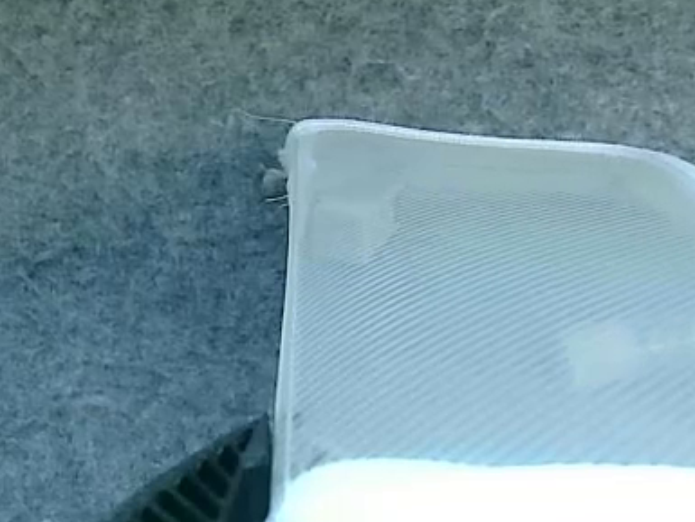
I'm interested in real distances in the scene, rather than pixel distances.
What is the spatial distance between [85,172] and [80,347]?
62mm

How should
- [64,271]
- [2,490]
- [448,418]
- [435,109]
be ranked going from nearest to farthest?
1. [448,418]
2. [2,490]
3. [64,271]
4. [435,109]

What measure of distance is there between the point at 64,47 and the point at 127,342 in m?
0.112

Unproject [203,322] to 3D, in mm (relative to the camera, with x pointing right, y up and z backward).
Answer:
(-48, -20, -269)

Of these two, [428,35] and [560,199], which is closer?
[560,199]

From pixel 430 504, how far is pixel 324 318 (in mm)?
130

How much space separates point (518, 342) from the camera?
0.227 metres

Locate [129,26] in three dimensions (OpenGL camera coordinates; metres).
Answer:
(-0.080, 0.085, -0.300)

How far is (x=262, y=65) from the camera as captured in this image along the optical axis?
0.298 meters

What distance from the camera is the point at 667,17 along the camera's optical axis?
0.311 m

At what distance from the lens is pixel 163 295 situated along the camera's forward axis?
0.891 ft

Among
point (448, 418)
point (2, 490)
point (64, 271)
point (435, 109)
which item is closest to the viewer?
point (448, 418)

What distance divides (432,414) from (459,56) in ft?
0.485

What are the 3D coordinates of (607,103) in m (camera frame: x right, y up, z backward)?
(0.091, 0.055, -0.299)

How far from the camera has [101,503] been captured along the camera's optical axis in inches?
9.86

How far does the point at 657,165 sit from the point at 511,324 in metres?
0.099

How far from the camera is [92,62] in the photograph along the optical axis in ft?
0.970

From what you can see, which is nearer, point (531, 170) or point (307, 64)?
point (531, 170)

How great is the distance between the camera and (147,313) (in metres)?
0.269

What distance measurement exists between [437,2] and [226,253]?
0.121m

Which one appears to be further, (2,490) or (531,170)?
(531,170)

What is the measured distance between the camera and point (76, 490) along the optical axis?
251 millimetres

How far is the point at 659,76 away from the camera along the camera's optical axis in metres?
0.303
